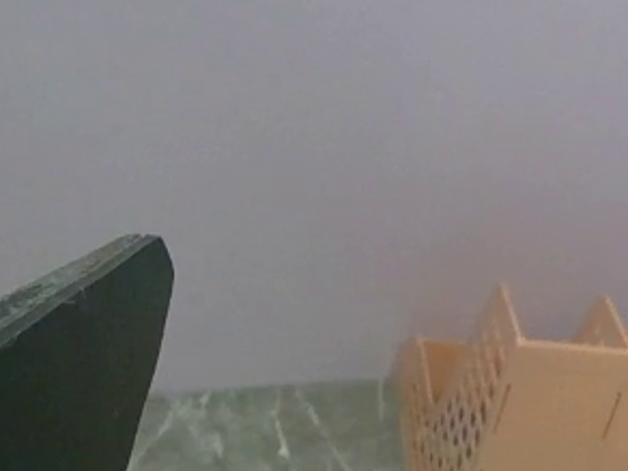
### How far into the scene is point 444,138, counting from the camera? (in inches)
I'd say 34.5 inches.

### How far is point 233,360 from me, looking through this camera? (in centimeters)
I'd estimate 93.6 centimeters.

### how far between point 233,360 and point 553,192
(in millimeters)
Roughly 362 millimeters.

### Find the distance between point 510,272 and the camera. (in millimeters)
I'd estimate 978 millimeters.

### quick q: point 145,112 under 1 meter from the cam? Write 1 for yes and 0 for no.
1

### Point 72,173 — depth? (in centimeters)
It's 80.0 centimeters away.

